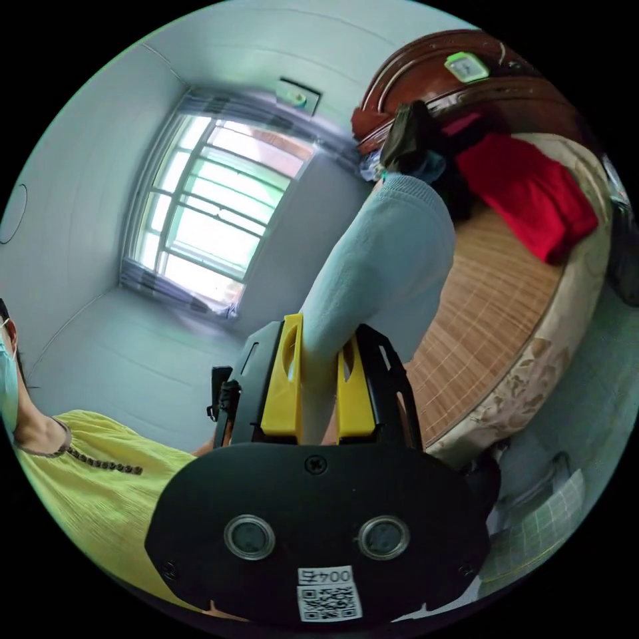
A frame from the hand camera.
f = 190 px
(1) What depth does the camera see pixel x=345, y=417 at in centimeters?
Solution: 6.6 centimetres
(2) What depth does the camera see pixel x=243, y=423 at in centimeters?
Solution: 6.1 centimetres
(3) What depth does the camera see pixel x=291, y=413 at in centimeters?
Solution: 6.6 centimetres
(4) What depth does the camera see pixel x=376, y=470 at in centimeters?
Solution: 4.3 centimetres
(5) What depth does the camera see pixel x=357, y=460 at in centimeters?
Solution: 4.6 centimetres
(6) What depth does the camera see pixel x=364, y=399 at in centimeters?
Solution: 7.2 centimetres
